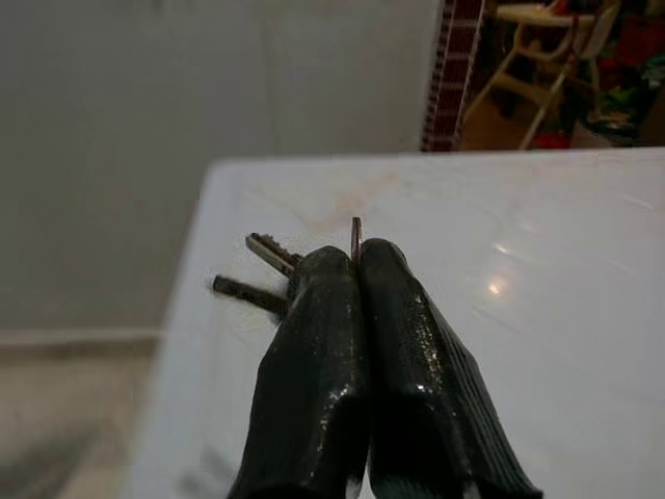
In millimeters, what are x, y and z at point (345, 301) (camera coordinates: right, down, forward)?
(3, 10, 69)

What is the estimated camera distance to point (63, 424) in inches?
37.34

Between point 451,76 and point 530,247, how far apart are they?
603mm

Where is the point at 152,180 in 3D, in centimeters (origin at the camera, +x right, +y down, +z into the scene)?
(-37.0, -12.5, 88.4)

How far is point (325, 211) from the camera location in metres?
0.333

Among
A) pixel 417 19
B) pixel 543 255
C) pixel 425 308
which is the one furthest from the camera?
pixel 417 19

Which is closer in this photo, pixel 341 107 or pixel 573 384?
pixel 573 384

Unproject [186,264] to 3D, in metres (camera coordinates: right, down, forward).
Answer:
(-0.091, 0.016, 0.270)

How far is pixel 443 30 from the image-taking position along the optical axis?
77.2cm

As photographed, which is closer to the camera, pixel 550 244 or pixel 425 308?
pixel 425 308

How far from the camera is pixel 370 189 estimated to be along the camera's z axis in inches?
14.41

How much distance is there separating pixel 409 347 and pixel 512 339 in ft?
0.637

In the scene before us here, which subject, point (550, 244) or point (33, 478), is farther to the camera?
point (33, 478)

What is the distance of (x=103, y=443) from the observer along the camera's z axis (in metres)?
0.914

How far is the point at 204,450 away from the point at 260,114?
762 mm

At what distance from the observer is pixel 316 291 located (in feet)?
0.236

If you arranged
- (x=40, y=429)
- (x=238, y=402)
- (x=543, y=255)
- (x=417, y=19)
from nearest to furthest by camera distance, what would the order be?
(x=238, y=402) → (x=543, y=255) → (x=417, y=19) → (x=40, y=429)

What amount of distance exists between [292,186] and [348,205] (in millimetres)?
56

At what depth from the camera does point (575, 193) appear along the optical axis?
14.66 inches

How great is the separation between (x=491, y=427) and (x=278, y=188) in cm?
32.0

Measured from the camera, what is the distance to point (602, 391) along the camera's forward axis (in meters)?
0.205

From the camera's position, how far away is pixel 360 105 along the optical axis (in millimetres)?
856

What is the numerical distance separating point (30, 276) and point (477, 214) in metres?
1.020
